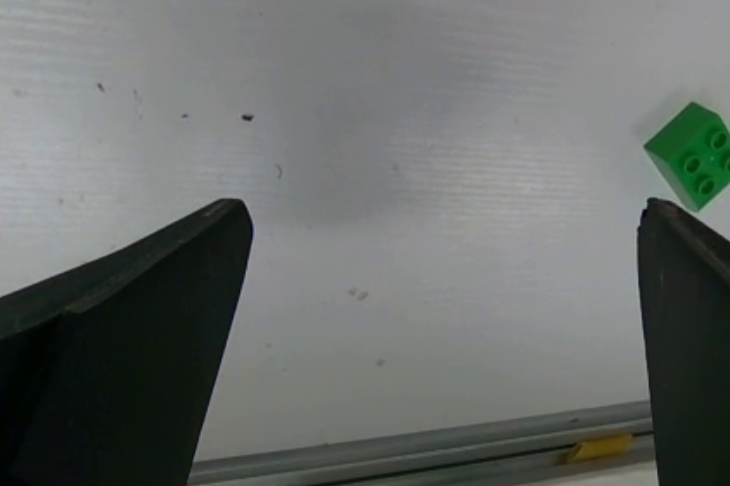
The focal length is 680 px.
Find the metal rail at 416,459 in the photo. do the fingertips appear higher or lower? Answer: In the photo, the fingertips appear higher than the metal rail at 416,459.
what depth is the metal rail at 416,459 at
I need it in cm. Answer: The camera is 34.6 cm from the metal rail at 416,459.
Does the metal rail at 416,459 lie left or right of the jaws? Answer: Pretty sure it's left.
